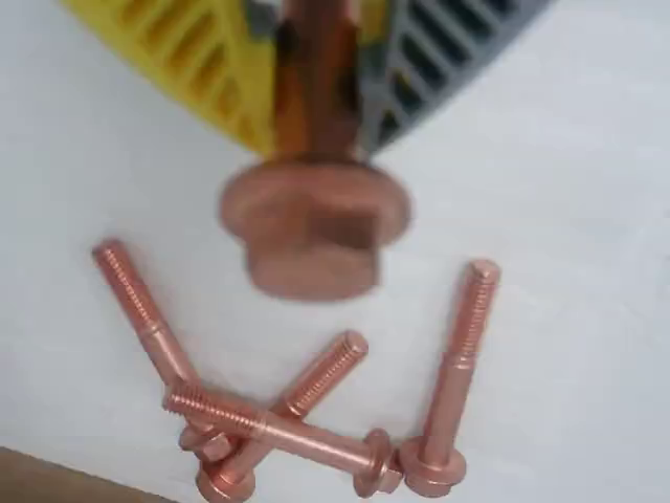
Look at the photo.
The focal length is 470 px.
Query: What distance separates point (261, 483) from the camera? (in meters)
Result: 0.201 m
